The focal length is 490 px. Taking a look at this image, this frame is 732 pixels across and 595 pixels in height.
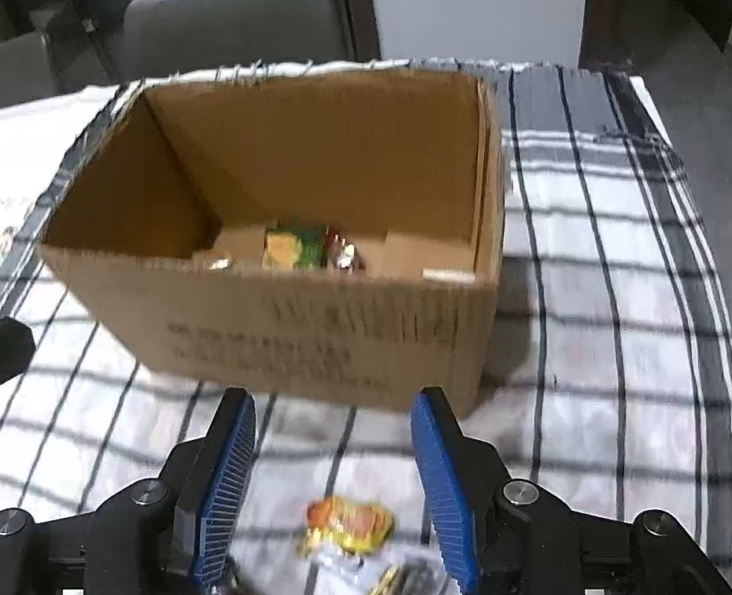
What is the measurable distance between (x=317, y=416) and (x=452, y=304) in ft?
0.536

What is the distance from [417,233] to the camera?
1.199ft

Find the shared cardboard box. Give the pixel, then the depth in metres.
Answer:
[295, 232], 0.375 metres

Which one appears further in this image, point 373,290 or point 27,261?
point 27,261

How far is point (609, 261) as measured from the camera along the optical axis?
0.348m

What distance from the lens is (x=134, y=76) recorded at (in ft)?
2.141

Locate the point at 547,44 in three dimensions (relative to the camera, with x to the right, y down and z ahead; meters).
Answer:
(0.535, -0.716, 1.191)

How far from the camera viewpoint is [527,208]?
1.274 feet

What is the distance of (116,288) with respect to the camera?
224 mm

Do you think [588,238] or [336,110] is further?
[588,238]

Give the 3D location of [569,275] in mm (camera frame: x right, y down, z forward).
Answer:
(155, -15, 347)

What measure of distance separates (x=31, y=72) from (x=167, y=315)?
2.564 ft

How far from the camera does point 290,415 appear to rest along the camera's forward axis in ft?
1.025

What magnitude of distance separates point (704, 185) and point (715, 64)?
1.059 meters

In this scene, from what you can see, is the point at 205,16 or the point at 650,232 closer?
the point at 650,232

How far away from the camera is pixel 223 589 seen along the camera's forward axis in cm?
23.8

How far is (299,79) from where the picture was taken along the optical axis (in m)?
0.270
